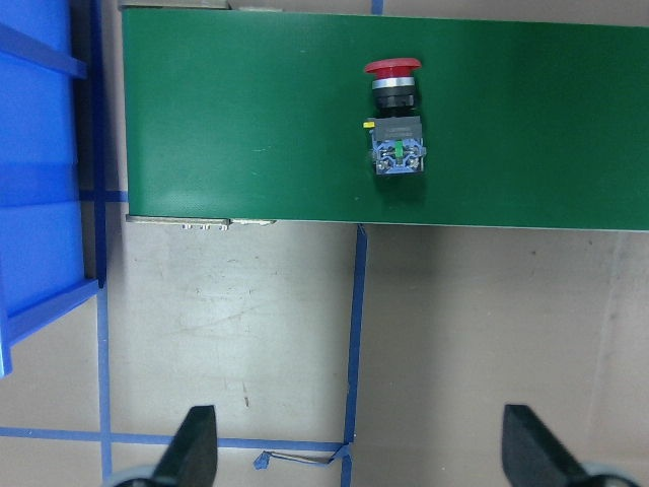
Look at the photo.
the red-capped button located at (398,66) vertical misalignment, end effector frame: up 16.6 cm
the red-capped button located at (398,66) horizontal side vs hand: right
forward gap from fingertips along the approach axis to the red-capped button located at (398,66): 20.2 cm
